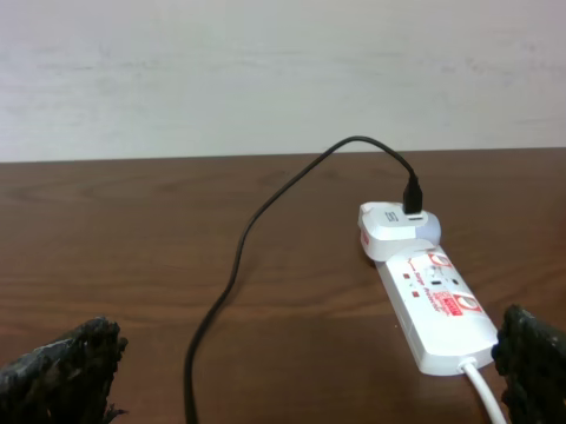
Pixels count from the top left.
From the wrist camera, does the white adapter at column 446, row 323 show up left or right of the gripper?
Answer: Right
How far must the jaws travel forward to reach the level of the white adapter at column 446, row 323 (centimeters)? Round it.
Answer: 15 cm
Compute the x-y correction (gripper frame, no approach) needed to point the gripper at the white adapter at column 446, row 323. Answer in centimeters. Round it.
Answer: Right 11 cm, down 12 cm
